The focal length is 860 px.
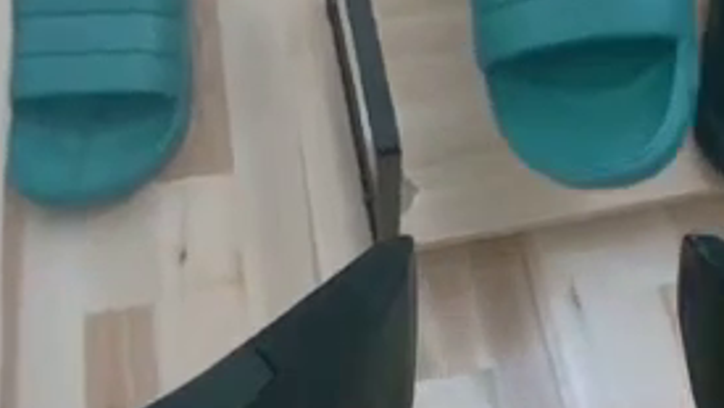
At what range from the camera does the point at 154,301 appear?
515mm

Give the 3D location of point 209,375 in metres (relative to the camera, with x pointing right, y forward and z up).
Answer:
(-0.012, 0.071, -0.013)

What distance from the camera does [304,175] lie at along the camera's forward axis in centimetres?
54.2

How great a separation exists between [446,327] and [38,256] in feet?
0.787

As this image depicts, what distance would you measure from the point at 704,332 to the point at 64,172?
18.63 inches

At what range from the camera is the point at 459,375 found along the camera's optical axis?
0.495 meters

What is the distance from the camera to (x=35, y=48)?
1.690 ft

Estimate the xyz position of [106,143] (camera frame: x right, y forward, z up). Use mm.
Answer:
(-148, 524, 37)

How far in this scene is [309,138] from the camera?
0.552 meters

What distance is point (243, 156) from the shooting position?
548mm

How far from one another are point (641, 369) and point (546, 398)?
0.195ft

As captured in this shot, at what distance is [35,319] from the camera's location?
0.512 m

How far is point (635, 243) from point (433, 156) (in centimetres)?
14.1

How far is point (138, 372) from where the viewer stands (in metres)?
0.500

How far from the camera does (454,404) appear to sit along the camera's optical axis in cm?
49.0

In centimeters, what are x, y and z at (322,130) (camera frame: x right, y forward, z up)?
(-2.4, 55.4, 4.8)

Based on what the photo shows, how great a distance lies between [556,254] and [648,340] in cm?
7.4

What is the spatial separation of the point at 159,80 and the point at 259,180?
8.4 centimetres
